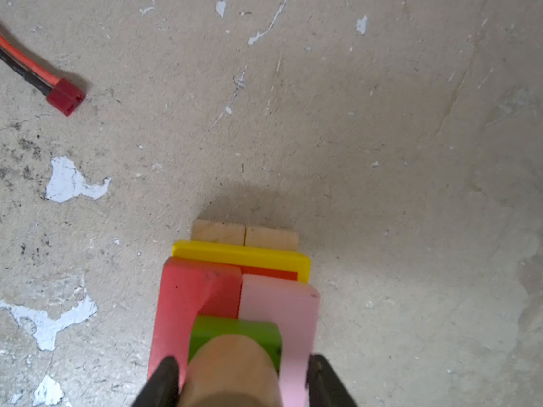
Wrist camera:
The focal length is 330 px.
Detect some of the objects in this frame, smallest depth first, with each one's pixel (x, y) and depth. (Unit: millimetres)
- green block: [204, 328]; 108 mm
- red block: [189, 289]; 117 mm
- yellow block: [297, 262]; 135 mm
- wooden block: [258, 236]; 148 mm
- wooden block: [202, 230]; 149 mm

